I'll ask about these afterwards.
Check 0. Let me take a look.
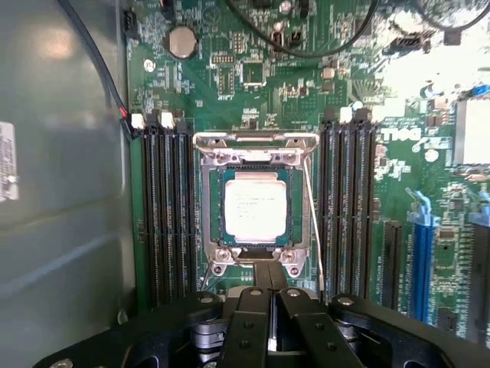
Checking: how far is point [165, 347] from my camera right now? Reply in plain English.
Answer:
Approximately 8.8 cm.
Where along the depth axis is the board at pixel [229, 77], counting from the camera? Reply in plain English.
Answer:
Roughly 21.1 cm from the viewpoint.
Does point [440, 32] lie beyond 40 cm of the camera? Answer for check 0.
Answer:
No
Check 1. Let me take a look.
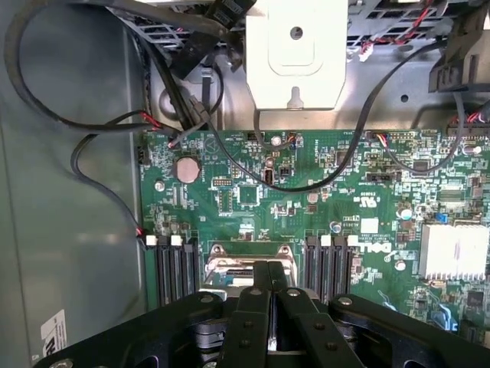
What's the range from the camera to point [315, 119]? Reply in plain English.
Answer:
Maybe 24.5 cm.
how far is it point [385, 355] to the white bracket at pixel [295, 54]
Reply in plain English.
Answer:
Approximately 13.0 cm.
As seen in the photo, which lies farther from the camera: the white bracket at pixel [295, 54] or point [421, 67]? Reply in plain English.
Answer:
Point [421, 67], I'd say.
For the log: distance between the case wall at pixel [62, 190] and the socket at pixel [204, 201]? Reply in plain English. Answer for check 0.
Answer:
Just about 9.4 cm.
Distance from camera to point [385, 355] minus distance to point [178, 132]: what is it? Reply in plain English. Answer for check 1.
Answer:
Something like -12.2 cm.
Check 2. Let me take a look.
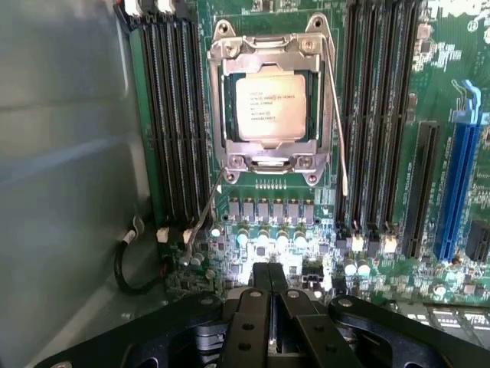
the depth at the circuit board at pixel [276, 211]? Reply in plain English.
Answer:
Around 21.3 cm.
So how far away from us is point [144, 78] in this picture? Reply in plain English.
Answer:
I'd estimate 19.9 cm.
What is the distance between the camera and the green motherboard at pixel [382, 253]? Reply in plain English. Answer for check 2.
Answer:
Around 21.7 cm.
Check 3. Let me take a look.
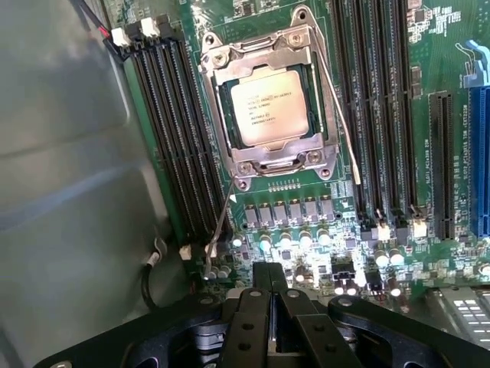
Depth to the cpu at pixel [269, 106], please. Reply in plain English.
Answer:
18.4 cm from the camera.
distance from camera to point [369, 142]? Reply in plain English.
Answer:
Somewhere near 18.3 cm.
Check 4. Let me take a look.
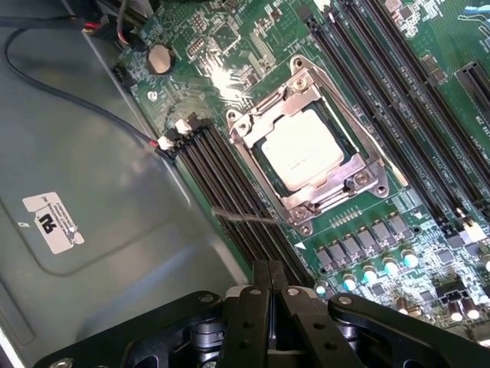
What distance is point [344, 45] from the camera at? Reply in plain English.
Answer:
17.6 cm.
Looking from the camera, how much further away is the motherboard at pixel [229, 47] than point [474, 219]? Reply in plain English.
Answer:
Around 4.1 cm, I think.
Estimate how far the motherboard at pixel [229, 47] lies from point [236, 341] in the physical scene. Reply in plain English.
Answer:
That's roughly 18.7 cm.
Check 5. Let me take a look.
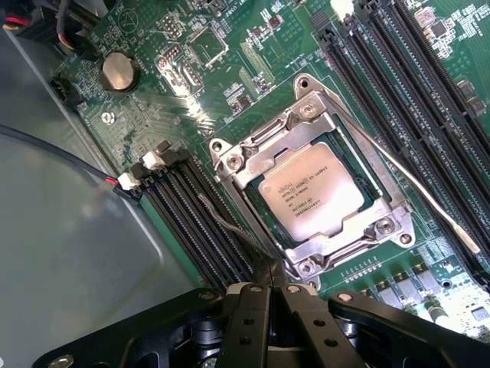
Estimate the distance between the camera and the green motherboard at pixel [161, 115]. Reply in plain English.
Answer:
Estimated at 17.0 cm.
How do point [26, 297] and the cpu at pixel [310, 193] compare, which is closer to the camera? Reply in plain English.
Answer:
Point [26, 297] is closer.
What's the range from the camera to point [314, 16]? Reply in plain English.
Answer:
12.5 cm.
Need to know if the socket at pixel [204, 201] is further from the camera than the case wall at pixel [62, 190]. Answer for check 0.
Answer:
Yes
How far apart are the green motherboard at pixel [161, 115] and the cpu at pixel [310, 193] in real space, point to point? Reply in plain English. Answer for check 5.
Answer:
Just about 9.3 cm.
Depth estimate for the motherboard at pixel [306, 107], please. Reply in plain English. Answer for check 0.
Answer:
Close to 21.0 cm.
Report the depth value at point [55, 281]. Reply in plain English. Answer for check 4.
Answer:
The camera is 13.3 cm from point [55, 281].
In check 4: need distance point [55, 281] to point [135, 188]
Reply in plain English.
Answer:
roughly 8.0 cm
